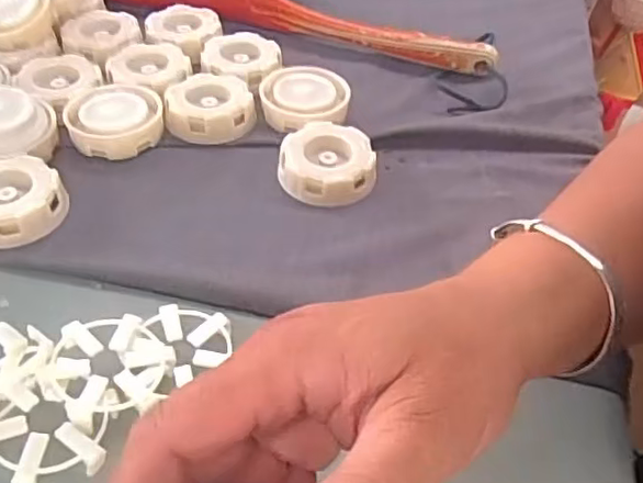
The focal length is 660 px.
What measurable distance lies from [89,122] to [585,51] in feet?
1.351

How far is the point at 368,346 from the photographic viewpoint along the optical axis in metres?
0.193

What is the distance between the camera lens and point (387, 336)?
19.5 cm

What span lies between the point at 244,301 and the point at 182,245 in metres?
0.053

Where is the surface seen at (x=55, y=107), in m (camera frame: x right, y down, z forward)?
(-0.179, -0.090, 0.445)

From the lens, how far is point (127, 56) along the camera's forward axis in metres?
0.483

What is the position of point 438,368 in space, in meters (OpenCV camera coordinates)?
(0.034, 0.037, 0.193)

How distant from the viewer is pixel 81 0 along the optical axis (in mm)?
527

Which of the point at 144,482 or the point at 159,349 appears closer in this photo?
the point at 144,482

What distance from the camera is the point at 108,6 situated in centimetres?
56.5

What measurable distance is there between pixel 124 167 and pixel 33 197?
68mm

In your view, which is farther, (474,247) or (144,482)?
(474,247)

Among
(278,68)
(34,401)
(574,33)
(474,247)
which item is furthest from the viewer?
(574,33)

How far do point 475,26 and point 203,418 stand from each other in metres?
0.508

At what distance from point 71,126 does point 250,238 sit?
14.0cm

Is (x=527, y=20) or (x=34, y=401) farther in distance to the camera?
(x=527, y=20)

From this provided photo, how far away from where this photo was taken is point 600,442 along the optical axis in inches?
12.47

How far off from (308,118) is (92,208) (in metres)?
0.154

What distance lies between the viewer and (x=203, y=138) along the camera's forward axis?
0.446 meters

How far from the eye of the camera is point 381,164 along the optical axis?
0.448 m

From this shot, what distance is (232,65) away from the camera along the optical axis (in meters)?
0.486

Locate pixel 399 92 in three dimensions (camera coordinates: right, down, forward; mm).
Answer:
(61, -115, 513)

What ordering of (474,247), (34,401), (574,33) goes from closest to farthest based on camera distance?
(34,401) < (474,247) < (574,33)
